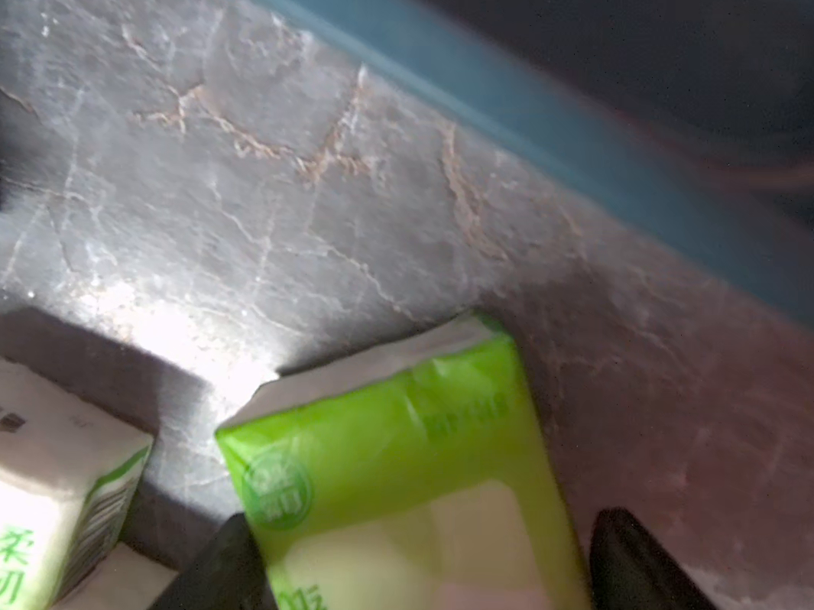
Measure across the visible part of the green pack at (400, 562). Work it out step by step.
Real size ≈ 5.1 cm
Edge pixels: (274, 605), (566, 507)
Size in pixels = √((566 - 274)² + (605 - 507)²) = 308 px
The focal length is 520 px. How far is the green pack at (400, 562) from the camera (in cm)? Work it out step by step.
Distance = focal length · real size / size in pixels = 520 · 5.1 / 308 = 8.6 cm
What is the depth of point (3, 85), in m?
0.111
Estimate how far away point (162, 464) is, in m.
0.118
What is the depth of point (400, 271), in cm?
10.8
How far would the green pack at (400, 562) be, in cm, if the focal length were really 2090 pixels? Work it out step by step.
Distance = focal length · real size / size in pixels = 2090 · 5.1 / 308 = 34.6 cm
